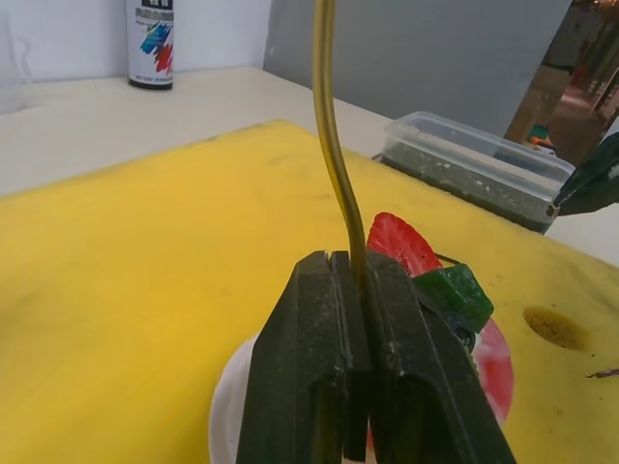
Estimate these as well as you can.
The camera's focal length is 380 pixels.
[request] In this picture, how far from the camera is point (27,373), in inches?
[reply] 6.2 inches.
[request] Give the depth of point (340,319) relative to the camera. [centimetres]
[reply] 6.5 centimetres.
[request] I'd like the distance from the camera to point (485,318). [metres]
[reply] 0.125 metres.
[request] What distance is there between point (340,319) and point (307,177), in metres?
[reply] 0.316 metres.
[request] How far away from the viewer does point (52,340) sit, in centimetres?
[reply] 17.3 centimetres.
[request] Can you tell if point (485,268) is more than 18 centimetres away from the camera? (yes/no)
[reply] Yes.
